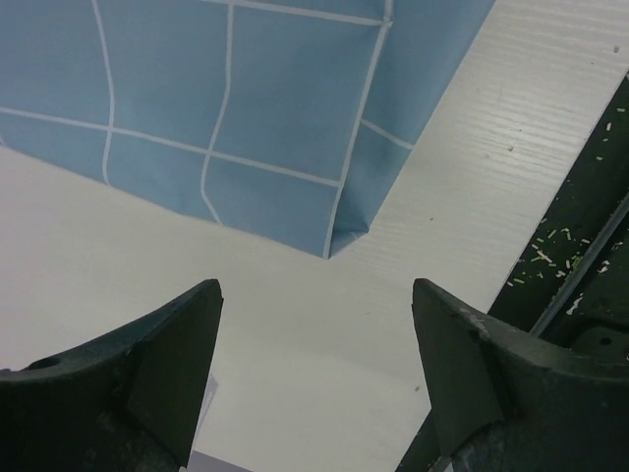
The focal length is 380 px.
Point (232, 298) or the black base rail at (581, 266), farther from camera? Format: JSON
Answer: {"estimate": "point (232, 298)"}
Point (501, 34) or point (20, 116), farther from camera? Format: JSON
Answer: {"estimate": "point (20, 116)"}
Point (566, 300) or point (397, 325), farther from camera? Format: JSON
Answer: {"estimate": "point (397, 325)"}
I'd like the distance from the camera to point (591, 320). In cm, please. Format: JSON
Answer: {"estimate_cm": 24.5}
Point (404, 210) closer than 50 cm to the lens? Format: JSON
Answer: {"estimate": true}
How distant is point (232, 298) from the black base rail at (581, 266), in cm? Format: JSON
Answer: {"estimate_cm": 24.7}
